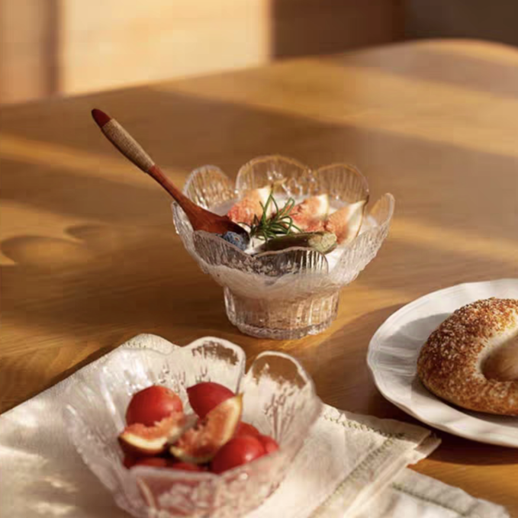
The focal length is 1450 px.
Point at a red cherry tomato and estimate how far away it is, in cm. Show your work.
Position in the image: (152, 405)
Edges: (126, 414), (178, 397)
Span in the image = √((178 - 126)² + (414 - 397)²) = 55 px
Actual span ≈ 2.8 cm
Distance = focal length × actual span / span in the image = 1450 × 2.8 / 55 = 73.8 cm
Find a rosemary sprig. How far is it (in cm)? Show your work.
Position in the image: (274, 220)
Edges: (250, 236), (294, 204)
Span in the image = √((294 - 250)² + (236 - 204)²) = 54 px
Actual span ≈ 3.3 cm
Distance = focal length × actual span / span in the image = 1450 × 3.3 / 54 = 88.6 cm
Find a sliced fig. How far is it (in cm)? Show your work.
Position in the image: (209, 432)
Edges: (180, 459), (242, 402)
Span in the image = √((242 - 180)² + (459 - 402)²) = 84 px
Actual span ≈ 4.1 cm
Distance = focal length × actual span / span in the image = 1450 × 4.1 / 84 = 70.8 cm
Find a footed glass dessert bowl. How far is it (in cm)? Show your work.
Position in the image: (298, 265)
Edges: (191, 255), (388, 227)
Span in the image = √((388 - 191)² + (255 - 227)²) = 199 px
Actual span ≈ 12.1 cm
Distance = focal length × actual span / span in the image = 1450 × 12.1 / 199 = 88.2 cm
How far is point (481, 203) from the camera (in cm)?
108.6
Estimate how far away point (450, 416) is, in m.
0.784
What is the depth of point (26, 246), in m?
1.022
